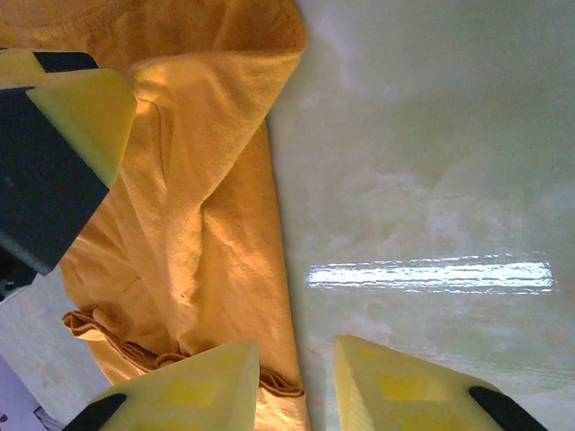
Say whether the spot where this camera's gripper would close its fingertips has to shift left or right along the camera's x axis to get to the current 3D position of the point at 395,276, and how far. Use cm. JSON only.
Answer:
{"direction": "right", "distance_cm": 4.5}

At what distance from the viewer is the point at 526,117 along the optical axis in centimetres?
10.6

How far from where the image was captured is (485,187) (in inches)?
4.73

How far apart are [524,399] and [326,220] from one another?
11.6 centimetres

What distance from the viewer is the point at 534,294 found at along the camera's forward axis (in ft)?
0.424

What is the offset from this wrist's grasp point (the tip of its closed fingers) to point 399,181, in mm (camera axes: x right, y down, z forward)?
(40, -50, 41)

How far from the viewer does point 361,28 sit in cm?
11.5

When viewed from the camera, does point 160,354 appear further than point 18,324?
No

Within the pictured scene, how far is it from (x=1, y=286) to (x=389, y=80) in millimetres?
144

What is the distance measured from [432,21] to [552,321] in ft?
0.382

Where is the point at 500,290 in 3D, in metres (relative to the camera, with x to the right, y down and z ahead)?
(0.082, 0.029, 0.134)

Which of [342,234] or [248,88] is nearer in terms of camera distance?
[248,88]

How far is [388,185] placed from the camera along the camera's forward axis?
136mm

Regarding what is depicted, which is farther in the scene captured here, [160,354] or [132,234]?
[160,354]

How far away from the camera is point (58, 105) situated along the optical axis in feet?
0.317

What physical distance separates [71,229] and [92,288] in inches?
7.36

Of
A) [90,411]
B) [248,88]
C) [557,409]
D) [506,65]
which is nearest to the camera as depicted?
[90,411]

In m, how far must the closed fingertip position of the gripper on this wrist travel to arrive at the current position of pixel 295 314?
0.105

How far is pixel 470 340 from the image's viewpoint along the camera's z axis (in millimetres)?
151

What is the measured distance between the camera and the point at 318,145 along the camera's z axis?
142 millimetres

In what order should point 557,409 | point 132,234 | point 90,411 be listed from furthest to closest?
point 132,234, point 557,409, point 90,411

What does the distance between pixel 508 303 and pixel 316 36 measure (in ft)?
0.407

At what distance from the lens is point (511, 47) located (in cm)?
10.0

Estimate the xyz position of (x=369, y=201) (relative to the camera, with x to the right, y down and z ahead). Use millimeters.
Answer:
(33, -6, 143)

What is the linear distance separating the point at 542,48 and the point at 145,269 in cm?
21.8

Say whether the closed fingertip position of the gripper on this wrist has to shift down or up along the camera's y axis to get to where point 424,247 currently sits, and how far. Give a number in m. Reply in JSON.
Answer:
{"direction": "up", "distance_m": 0.024}

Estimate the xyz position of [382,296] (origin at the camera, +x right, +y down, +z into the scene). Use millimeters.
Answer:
(43, 37, 162)
